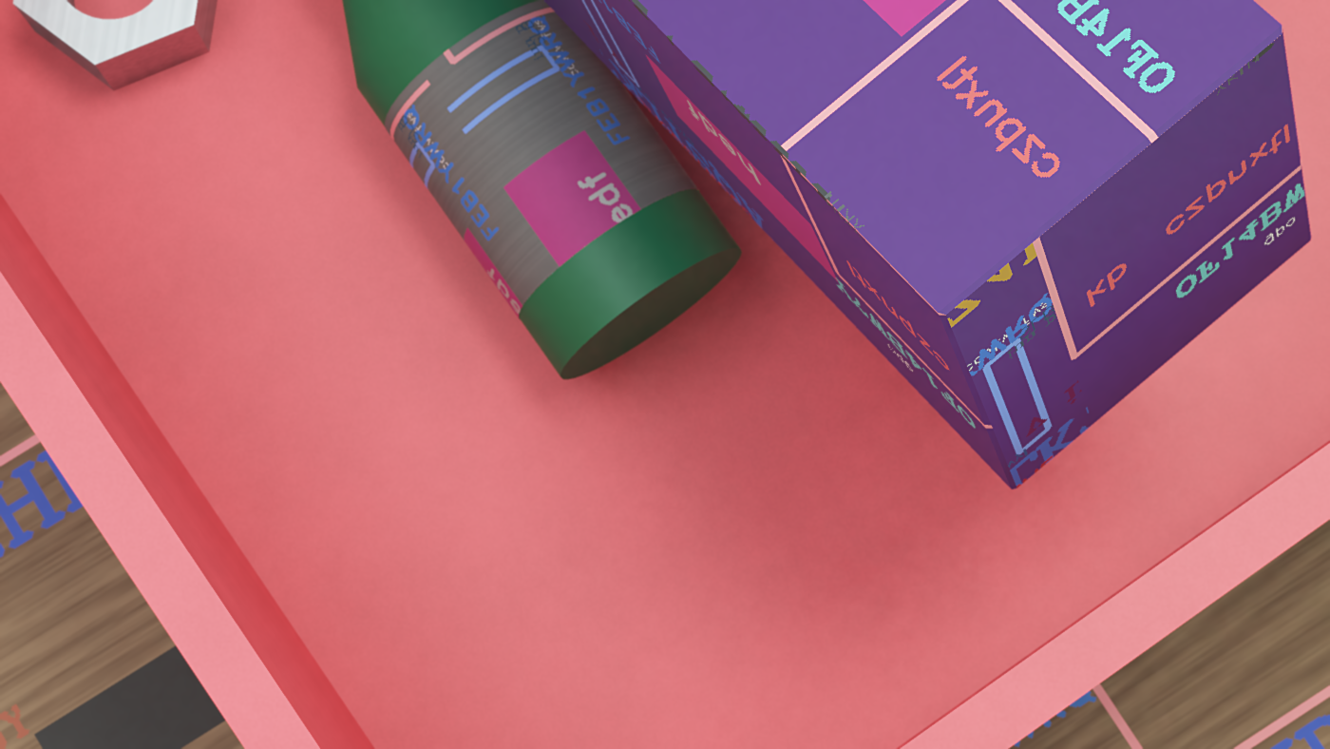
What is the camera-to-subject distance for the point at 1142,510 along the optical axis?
59.7 cm

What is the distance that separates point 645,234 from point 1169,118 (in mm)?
148

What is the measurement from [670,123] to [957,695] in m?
0.139

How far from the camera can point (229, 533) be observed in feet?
1.955

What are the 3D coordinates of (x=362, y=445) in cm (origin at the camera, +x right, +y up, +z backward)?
(-6.4, -1.5, -60.1)

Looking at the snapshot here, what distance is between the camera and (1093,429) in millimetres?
600

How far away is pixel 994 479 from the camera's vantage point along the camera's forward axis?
59.8cm

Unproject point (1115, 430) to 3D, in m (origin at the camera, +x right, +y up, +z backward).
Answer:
(0.095, -0.012, -0.600)

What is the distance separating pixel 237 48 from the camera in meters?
0.616

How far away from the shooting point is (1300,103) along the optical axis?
61.2cm

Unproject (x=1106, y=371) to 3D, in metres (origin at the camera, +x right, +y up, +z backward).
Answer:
(0.076, 0.001, -0.488)

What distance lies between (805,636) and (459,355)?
9.4 cm

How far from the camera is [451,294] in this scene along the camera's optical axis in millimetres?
606

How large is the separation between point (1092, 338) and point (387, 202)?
0.190 metres

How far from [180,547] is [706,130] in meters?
0.119

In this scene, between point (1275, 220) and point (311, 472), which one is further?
point (311, 472)

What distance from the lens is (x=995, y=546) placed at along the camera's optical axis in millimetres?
596

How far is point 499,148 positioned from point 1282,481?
0.174 metres

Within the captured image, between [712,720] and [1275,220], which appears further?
[712,720]

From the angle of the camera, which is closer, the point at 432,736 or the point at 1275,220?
the point at 1275,220

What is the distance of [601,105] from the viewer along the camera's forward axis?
22.51 inches
